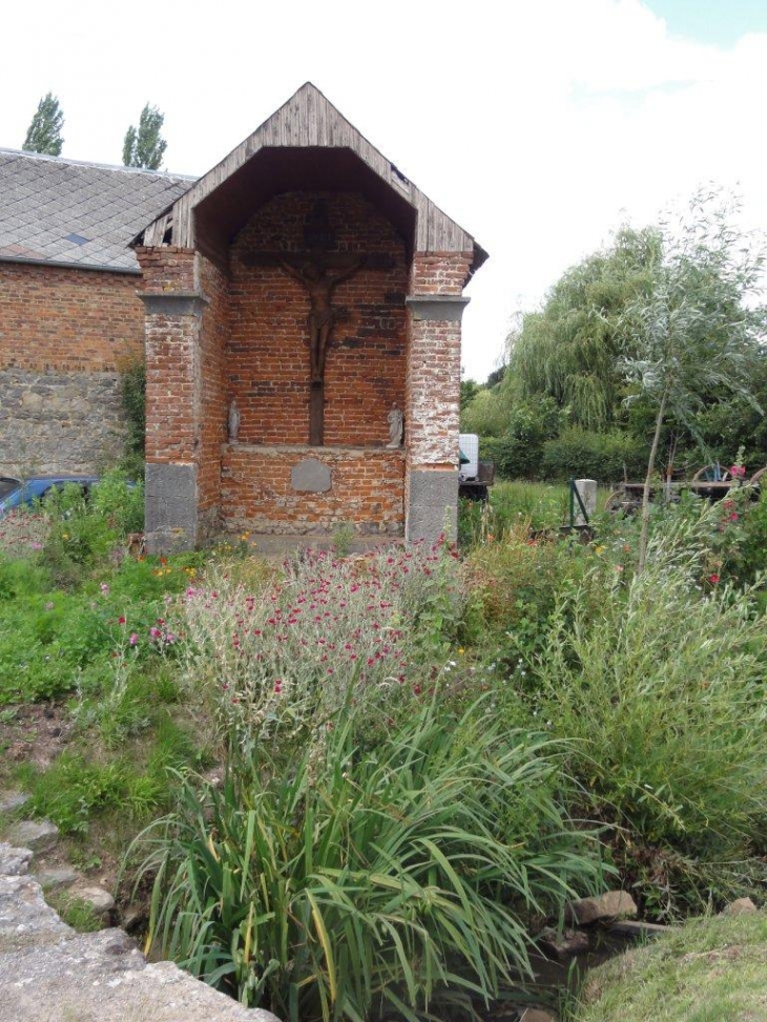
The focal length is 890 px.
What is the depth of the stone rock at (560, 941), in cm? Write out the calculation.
Endpoints: (538, 943), (589, 945)
Physical span: about 23.9 cm
Apparent span = sqrt((589 - 538)^2 + (945 - 943)^2) = 51 px
Distance from the camera = focal length * physical span / apparent span = 890 * 23.9 / 51 = 417.1 cm
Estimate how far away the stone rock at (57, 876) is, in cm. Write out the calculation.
Endpoints: (36, 879), (78, 874)
Physical span: about 18.4 cm
Apparent span = sqrt((78 - 36)^2 + (879 - 874)^2) = 42 px
Distance from the camera = focal length * physical span / apparent span = 890 * 18.4 / 42 = 389.9 cm
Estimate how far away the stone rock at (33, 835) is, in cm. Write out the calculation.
Endpoints: (8, 836), (58, 836)
Physical span: about 22.6 cm
Apparent span = 58 - 8 = 50 px
Distance from the camera = focal length * physical span / apparent span = 890 * 22.6 / 50 = 402.3 cm
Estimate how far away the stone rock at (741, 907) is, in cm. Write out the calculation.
Endpoints: (721, 912), (757, 907)
Physical span: about 16.7 cm
Apparent span = sqrt((757 - 721)^2 + (912 - 907)^2) = 36 px
Distance from the camera = focal length * physical span / apparent span = 890 * 16.7 / 36 = 412.9 cm
